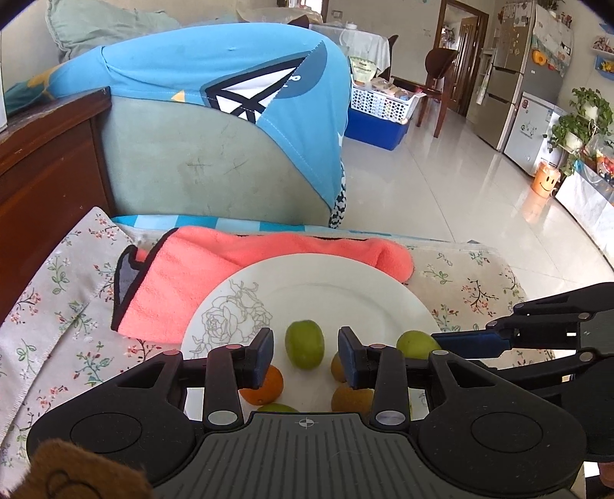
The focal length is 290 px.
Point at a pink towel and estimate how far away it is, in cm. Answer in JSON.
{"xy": [160, 291], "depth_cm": 21.6}
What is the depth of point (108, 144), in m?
0.29
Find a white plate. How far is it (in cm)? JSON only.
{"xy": [335, 291], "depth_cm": 25.0}
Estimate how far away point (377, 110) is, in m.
1.45
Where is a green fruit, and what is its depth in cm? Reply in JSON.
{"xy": [303, 335], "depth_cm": 19.6}
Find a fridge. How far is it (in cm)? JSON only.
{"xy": [533, 125], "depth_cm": 173.0}
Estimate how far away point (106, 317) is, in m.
0.22
